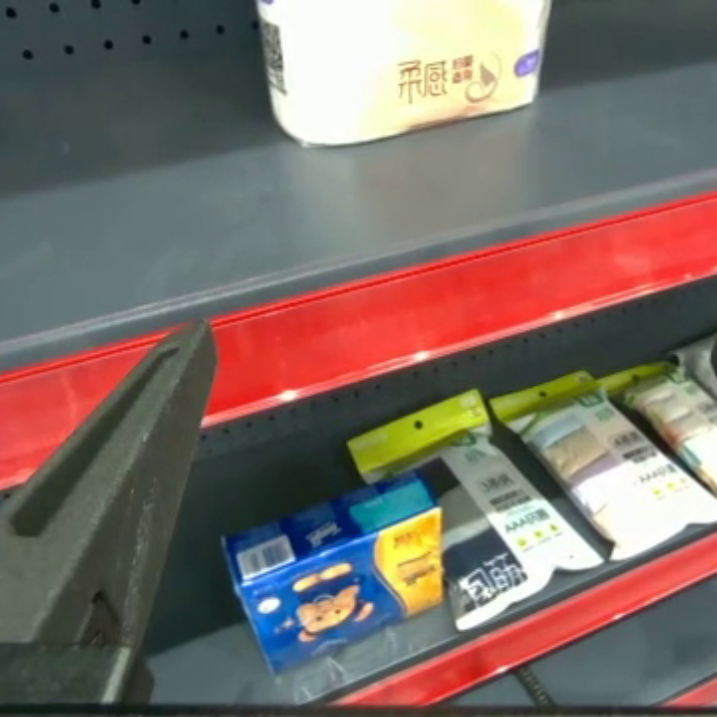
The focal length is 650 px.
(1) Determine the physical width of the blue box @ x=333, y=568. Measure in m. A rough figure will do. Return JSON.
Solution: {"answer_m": 0.16}
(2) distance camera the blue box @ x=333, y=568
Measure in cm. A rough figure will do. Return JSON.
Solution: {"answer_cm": 49}
